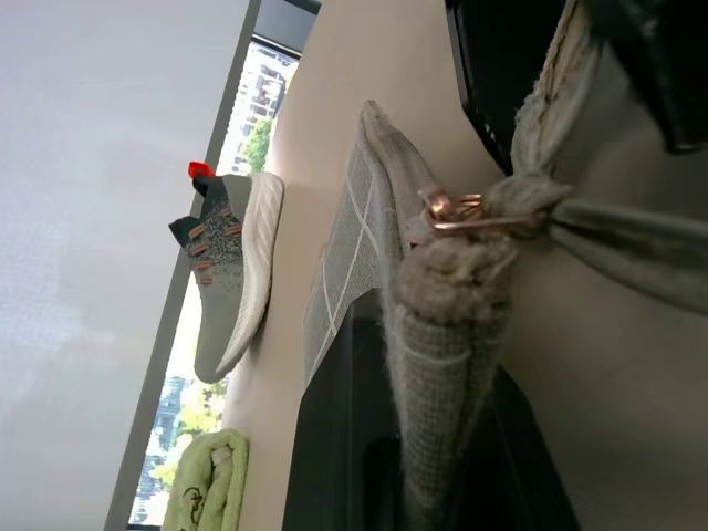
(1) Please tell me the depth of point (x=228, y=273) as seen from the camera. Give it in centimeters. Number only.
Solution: 39.6
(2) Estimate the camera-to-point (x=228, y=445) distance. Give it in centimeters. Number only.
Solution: 33.9
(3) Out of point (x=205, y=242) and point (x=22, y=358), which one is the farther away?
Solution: point (x=22, y=358)
